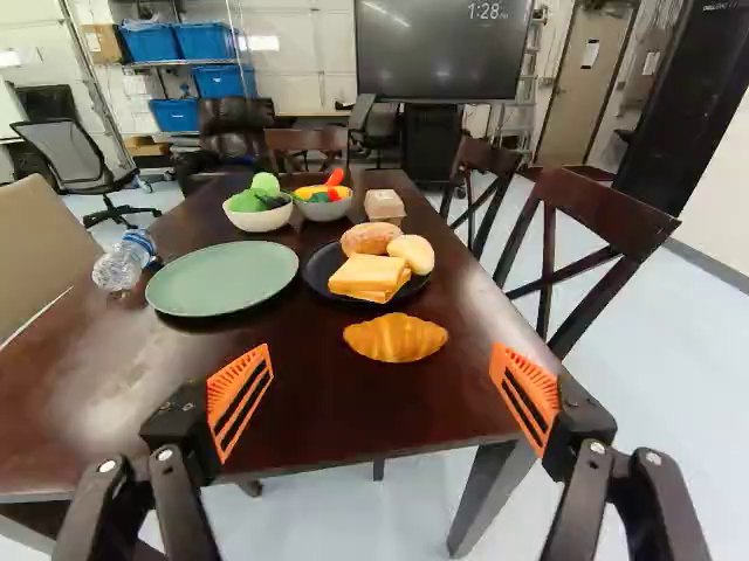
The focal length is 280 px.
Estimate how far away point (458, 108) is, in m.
2.964
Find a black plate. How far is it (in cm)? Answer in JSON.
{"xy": [325, 257], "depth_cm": 59.0}
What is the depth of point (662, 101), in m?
2.217
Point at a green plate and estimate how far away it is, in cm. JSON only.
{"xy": [227, 277], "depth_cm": 52.0}
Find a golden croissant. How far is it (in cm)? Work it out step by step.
Pixel: (396, 338)
Opposite edges: (344, 337), (447, 337)
Size in pixels = 447 - 344 = 103 px
True size ≈ 14.1 cm
Distance = focal length · true size / size in pixels = 280 · 14.1 / 103 = 38.3 cm
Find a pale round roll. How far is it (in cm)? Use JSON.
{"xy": [410, 246], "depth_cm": 53.7}
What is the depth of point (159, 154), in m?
3.090
